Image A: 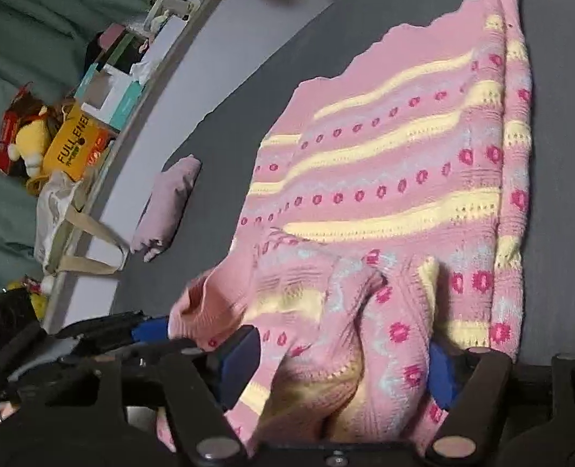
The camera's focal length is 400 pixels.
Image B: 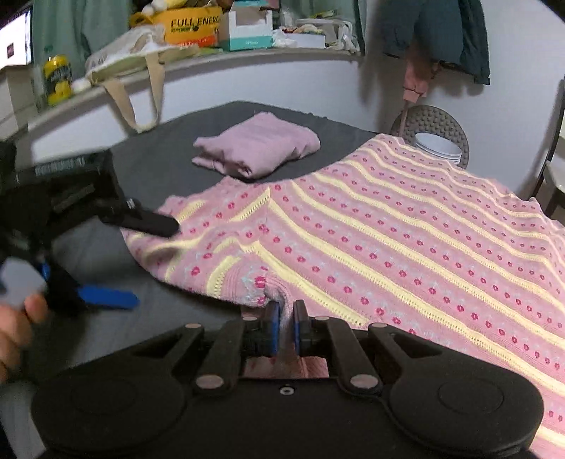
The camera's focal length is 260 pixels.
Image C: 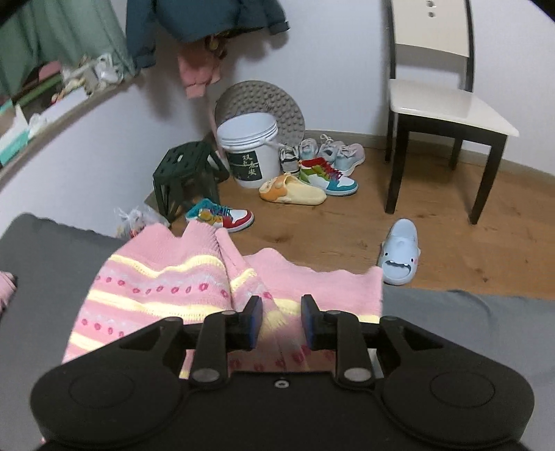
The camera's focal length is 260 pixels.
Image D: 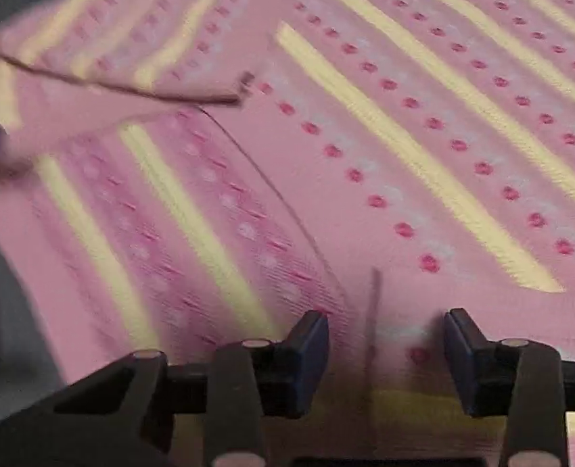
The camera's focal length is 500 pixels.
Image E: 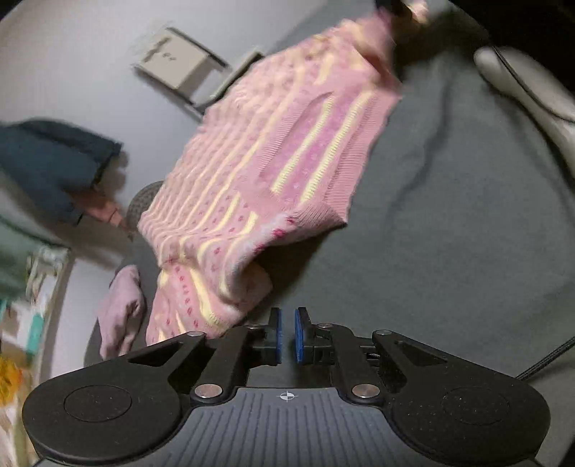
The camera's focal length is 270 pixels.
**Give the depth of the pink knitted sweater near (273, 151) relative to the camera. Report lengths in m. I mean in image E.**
0.319 m.

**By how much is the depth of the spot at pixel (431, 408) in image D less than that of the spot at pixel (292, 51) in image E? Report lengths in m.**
0.267 m.

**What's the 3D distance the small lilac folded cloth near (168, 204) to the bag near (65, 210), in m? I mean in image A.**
0.509 m.

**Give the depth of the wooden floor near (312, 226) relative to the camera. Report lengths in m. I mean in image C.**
0.920 m.

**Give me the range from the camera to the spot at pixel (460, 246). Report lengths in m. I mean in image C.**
0.769 m.

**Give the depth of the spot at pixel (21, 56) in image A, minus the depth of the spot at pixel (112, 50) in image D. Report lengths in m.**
1.053 m.

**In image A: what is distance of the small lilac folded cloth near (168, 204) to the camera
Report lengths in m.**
0.646 m.

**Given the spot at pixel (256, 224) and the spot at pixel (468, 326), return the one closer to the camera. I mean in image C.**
The spot at pixel (468, 326).

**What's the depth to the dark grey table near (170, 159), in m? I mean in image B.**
0.401 m.

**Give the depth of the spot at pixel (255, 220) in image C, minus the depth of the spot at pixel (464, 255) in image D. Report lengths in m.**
0.785 m.

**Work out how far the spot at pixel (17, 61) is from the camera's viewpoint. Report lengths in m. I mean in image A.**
1.312 m.

